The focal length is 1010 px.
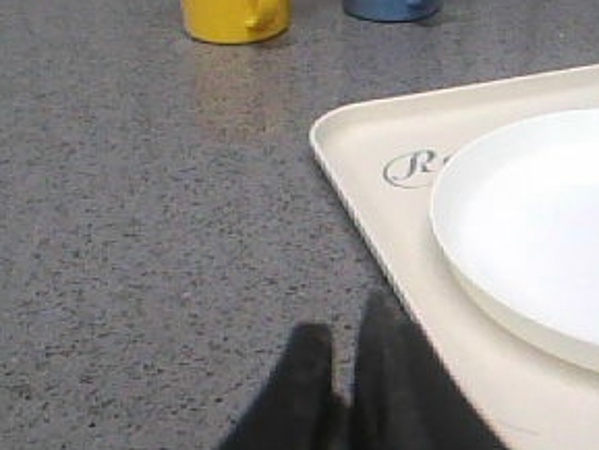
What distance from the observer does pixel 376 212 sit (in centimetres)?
44.2

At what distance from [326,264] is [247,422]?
313 mm

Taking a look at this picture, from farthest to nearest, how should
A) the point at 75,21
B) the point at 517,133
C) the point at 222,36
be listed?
the point at 75,21 → the point at 222,36 → the point at 517,133

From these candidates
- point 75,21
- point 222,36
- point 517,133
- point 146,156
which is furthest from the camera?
point 75,21

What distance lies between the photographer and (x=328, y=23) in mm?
649

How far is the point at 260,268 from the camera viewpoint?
41.2cm

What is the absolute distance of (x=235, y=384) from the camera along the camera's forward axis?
352 millimetres

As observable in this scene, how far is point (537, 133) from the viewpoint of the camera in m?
0.461

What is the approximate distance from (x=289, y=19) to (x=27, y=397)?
1.155 feet

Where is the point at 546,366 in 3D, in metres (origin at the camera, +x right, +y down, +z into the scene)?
(0.084, 0.048, 0.347)

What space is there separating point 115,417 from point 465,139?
0.756 feet

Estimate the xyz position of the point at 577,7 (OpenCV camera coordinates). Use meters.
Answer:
(0.183, -0.144, 0.656)

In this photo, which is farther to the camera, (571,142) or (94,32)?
(94,32)

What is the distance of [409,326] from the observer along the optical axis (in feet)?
0.384

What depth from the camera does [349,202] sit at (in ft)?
1.413

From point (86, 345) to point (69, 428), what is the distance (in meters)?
0.043

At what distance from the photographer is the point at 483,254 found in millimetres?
402

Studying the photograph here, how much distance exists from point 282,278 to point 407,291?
5.4cm

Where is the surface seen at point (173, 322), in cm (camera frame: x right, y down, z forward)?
(-4.7, 3.6, 38.5)

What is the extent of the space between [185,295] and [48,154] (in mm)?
148

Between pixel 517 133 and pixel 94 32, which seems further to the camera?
pixel 94 32

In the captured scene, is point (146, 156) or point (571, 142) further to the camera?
point (146, 156)

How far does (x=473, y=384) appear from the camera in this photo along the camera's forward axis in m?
0.342
